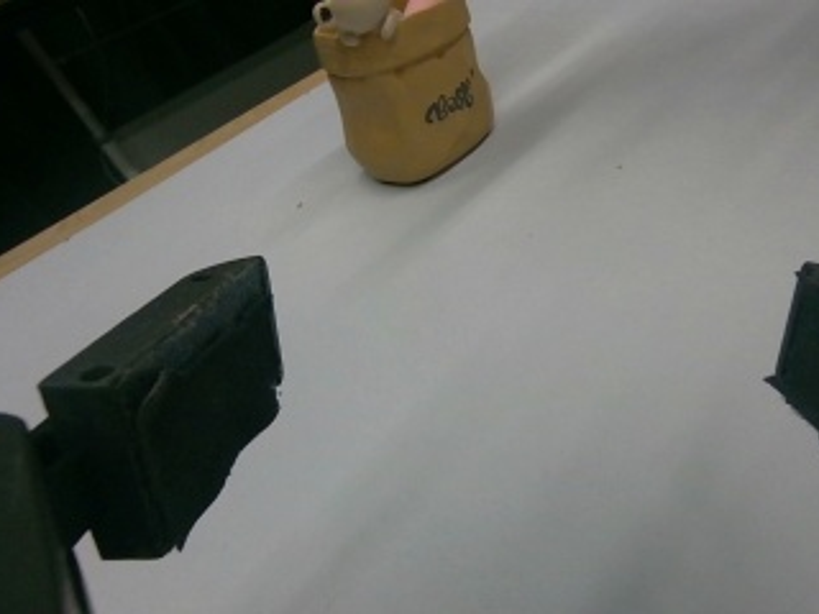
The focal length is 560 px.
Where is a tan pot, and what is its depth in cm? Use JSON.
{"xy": [408, 80], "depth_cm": 26.1}
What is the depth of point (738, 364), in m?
0.17
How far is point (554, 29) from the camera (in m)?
0.41
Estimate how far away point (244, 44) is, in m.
1.63
